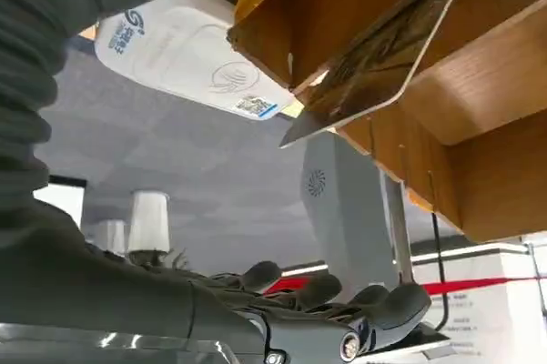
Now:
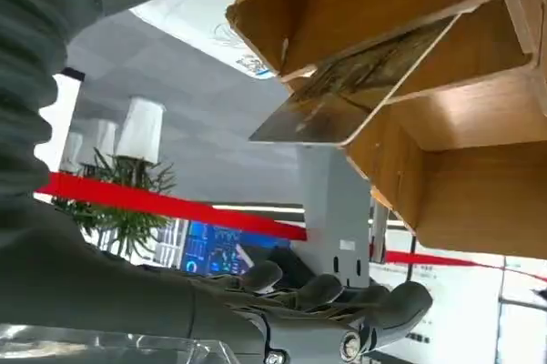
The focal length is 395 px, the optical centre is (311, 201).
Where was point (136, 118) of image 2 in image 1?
[142, 210]
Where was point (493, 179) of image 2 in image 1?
[530, 152]
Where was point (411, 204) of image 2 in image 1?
[449, 201]
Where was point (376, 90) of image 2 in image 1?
[408, 50]
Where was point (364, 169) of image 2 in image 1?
[394, 170]
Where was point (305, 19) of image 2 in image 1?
[305, 28]
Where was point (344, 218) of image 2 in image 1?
[367, 260]
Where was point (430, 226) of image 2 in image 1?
[475, 219]
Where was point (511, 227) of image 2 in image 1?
out of view
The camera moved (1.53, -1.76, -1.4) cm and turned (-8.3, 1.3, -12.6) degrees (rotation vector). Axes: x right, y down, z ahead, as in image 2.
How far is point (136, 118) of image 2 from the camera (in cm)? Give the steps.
In image 1: (142, 210)
Lens distortion: small
Corrected for the turn = (142, 210) rotated by (8.3, -1.3, 12.6) degrees = (137, 114)
Disparity in y = 114 - 118 = -4 px, too small to triangulate
Depth ≈ 290.2 cm
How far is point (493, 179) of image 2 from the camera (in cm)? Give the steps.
In image 1: (530, 152)
Lens distortion: small
Corrected for the turn = (530, 152) rotated by (8.3, -1.3, 12.6) degrees = (534, 143)
Disparity in x = 534 - 493 = 41 px
Pixels from centre = 534 - 311 = 223 px
Depth = (focal length × move right - pixels from centre × move ahead) / disparity = (395 × 1.53 - 223 × (-1.4)) / 41 = (604.35 - (-312.2)) / 41 = 916.55 / 41 = 22.4 cm
